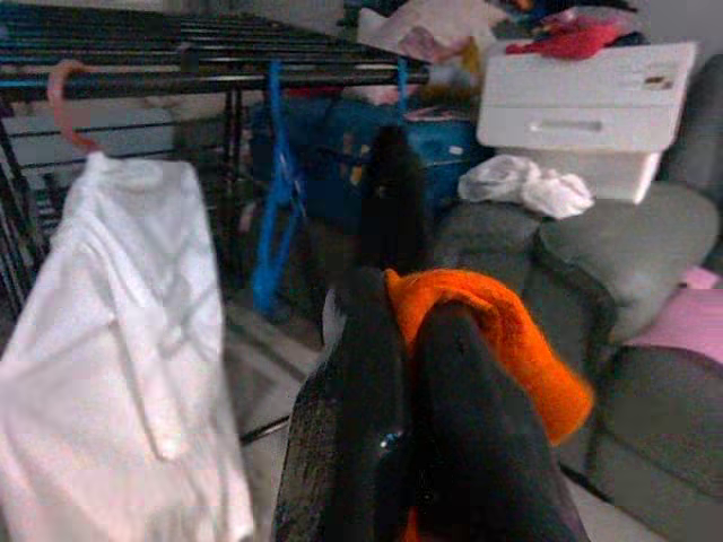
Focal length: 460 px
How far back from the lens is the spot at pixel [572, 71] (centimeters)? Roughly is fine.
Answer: The estimated depth of the spot at pixel [572, 71] from the camera is 89 cm.
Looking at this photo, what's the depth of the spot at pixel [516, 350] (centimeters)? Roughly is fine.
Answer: The spot at pixel [516, 350] sits 8 cm from the camera.
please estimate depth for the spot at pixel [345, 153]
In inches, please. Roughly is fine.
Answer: The distance from the camera to the spot at pixel [345, 153] is 41 in.
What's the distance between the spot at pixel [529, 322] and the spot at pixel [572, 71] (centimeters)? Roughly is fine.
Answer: As the crow flies, the spot at pixel [529, 322] to the spot at pixel [572, 71] is 98 cm.
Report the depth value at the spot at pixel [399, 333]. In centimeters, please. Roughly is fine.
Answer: The range from the camera to the spot at pixel [399, 333] is 7 cm.
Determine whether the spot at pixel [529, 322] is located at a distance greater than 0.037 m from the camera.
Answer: yes
